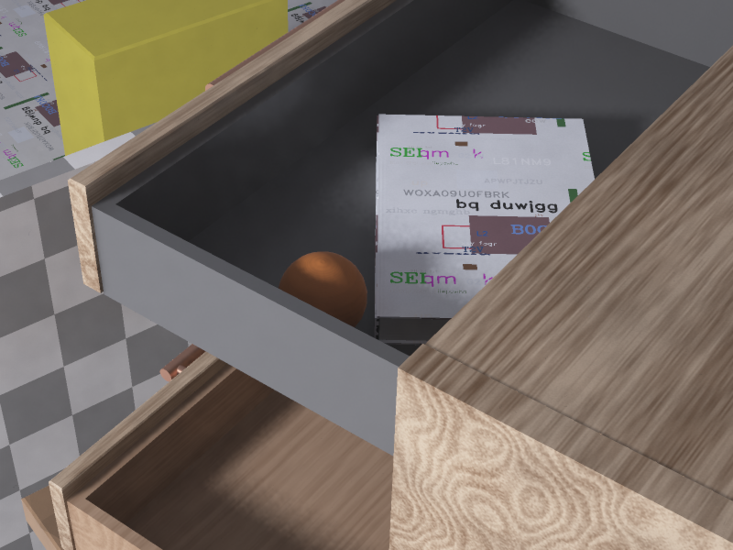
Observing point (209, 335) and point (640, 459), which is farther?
point (209, 335)

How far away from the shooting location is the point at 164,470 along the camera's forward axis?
90.6 cm

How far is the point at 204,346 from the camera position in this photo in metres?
0.646

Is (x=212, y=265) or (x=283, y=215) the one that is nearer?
(x=212, y=265)

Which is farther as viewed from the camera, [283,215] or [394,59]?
[394,59]

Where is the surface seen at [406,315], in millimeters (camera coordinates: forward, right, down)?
(639, 19, 19)

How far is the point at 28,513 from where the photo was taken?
1.044 meters

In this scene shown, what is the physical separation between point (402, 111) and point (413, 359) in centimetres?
31.1

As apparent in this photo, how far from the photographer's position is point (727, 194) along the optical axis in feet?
1.991

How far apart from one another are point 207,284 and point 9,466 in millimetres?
626

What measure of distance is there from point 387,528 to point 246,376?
0.147 metres

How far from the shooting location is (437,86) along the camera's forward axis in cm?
82.5

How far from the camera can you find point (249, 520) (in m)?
0.897

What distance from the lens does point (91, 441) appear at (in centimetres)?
122.1

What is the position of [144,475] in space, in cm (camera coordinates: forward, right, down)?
(88.7, -14.6, 13.2)

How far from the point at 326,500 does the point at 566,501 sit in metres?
0.430

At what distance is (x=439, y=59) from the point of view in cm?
84.9
